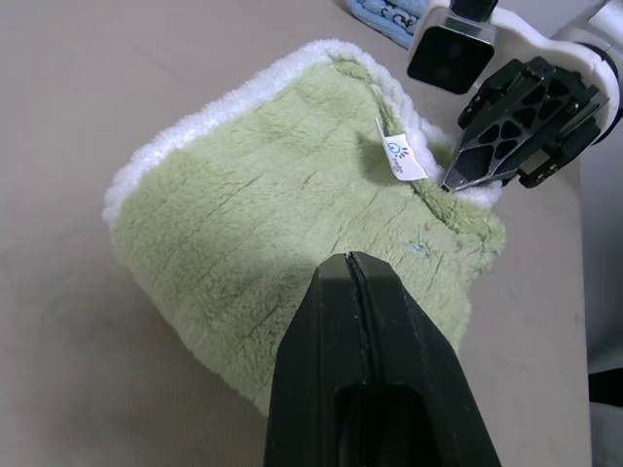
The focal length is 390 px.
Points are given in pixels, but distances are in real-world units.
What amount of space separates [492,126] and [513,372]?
0.110 meters

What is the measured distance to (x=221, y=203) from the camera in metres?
0.118

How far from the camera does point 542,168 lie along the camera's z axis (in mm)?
190

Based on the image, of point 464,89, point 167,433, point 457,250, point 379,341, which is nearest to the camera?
point 379,341

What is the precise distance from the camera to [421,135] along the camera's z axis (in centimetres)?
17.6

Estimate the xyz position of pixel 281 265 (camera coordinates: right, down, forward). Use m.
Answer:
(-0.009, 0.009, 0.114)

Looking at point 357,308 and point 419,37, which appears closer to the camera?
point 357,308

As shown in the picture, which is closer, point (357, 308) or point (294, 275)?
point (357, 308)

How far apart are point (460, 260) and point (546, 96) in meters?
0.089

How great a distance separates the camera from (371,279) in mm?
75

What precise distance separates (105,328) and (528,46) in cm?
22.8

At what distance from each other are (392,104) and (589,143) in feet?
0.324

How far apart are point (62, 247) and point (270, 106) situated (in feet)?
0.309

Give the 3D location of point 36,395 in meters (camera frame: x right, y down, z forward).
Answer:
(-0.080, 0.047, 0.110)

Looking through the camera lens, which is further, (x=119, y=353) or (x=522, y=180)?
(x=522, y=180)

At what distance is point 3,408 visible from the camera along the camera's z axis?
0.105 metres

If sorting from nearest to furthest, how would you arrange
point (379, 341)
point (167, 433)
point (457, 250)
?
point (379, 341) → point (167, 433) → point (457, 250)

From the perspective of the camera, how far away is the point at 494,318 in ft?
0.604

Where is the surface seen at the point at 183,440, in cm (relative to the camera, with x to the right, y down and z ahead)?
(-3.8, 6.1, 11.3)

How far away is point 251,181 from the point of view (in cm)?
12.7

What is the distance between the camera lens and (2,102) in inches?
7.00

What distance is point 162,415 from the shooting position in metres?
0.115

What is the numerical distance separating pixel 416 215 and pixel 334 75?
70mm
